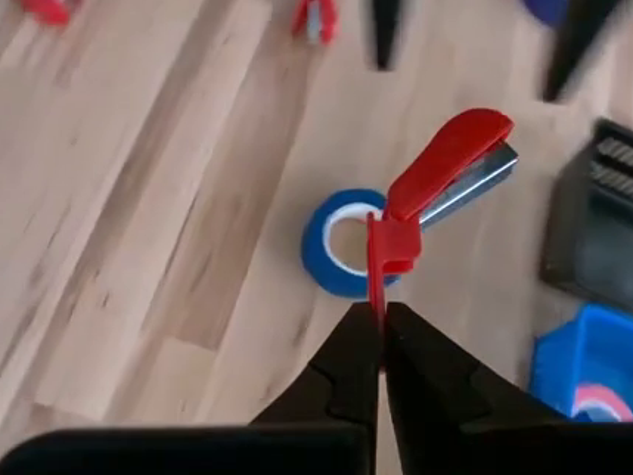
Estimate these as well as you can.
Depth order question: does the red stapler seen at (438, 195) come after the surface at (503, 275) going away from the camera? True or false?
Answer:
false
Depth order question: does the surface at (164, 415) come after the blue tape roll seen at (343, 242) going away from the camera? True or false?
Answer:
false
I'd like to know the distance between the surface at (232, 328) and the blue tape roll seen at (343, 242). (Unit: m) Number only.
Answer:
0.083
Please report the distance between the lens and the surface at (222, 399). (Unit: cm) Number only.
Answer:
26.0
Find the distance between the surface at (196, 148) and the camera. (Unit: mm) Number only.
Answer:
294
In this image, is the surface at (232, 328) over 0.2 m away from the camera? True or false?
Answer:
true
